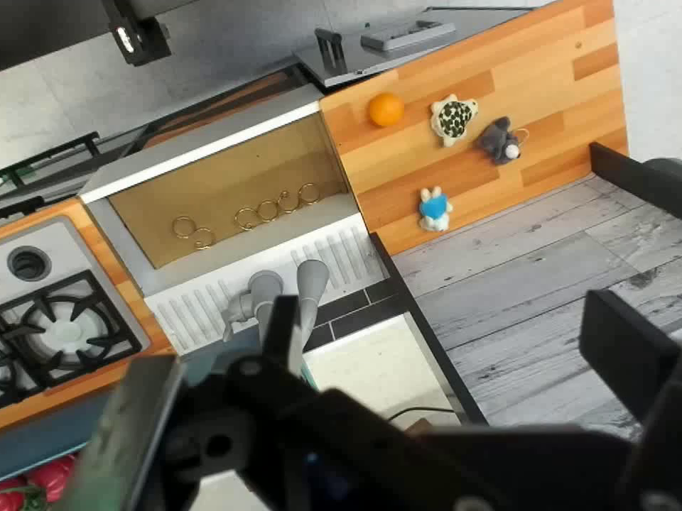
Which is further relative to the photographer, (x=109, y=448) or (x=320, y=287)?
(x=320, y=287)

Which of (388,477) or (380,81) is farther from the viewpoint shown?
(380,81)

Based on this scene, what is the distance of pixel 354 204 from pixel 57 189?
45.9 cm

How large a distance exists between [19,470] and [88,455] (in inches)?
32.33

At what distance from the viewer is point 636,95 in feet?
4.591

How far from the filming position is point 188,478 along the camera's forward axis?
0.352ft

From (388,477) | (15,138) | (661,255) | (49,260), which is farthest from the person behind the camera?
(15,138)

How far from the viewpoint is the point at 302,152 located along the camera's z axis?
0.756 meters

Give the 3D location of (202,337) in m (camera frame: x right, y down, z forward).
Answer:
(-0.212, 0.126, 0.807)

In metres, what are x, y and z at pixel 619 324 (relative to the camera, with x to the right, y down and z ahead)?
(0.076, 0.019, 0.139)

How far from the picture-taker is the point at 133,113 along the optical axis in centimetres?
114.2

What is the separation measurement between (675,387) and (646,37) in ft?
5.103

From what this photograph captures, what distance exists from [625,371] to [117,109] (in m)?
1.192

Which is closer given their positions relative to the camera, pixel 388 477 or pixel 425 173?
pixel 388 477

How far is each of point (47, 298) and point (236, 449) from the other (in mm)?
756

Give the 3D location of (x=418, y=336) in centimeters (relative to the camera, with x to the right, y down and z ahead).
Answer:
(10.2, 10.8, 68.6)

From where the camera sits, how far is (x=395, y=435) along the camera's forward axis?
87mm

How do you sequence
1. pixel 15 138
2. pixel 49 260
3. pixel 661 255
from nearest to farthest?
1. pixel 661 255
2. pixel 49 260
3. pixel 15 138

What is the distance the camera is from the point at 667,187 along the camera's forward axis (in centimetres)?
70.6

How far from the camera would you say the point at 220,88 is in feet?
3.758

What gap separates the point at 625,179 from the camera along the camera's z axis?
0.779m

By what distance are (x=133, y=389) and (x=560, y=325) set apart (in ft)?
1.937

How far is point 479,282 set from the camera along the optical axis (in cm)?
72.1
